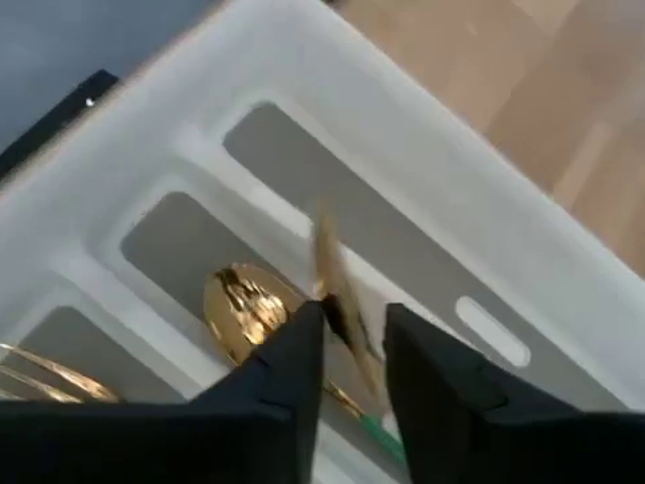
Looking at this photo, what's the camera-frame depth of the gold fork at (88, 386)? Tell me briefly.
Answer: About 13.3 cm.
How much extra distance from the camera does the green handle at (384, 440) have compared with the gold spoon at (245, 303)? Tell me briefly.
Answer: The green handle at (384, 440) is 2.2 cm farther back.
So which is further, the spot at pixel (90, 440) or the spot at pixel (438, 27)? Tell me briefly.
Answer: The spot at pixel (438, 27) is further.
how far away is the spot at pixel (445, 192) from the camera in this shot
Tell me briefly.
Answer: It's about 18.9 cm away.
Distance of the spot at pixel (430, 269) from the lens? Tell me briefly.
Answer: Its depth is about 19.4 cm.
